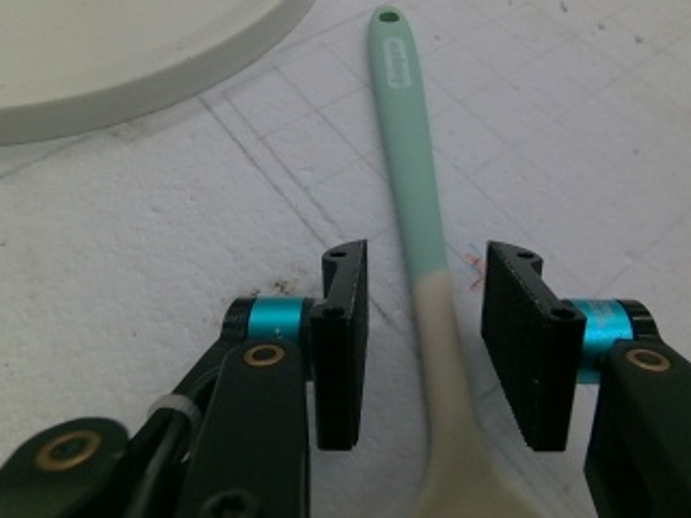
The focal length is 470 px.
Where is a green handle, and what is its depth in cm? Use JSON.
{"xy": [400, 102], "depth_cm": 14.4}
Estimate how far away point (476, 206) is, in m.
0.13
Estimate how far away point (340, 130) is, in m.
0.14
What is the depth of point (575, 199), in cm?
13.5
